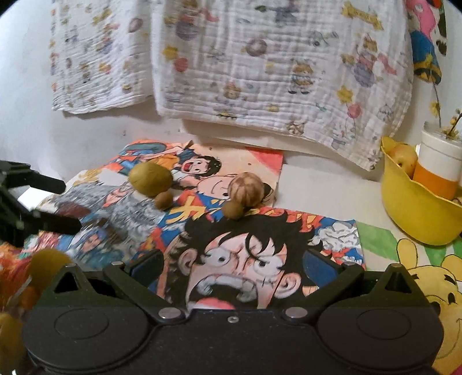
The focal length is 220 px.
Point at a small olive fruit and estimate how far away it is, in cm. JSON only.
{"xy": [163, 200], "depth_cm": 29.2}
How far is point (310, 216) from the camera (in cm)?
28.7
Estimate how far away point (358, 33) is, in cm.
21.6
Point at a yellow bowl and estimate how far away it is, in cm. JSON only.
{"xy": [404, 208], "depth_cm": 23.2}
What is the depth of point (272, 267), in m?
0.22
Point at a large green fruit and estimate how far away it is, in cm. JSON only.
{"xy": [150, 180], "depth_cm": 30.2}
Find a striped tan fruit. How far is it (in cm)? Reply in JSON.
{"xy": [245, 189], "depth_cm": 28.8}
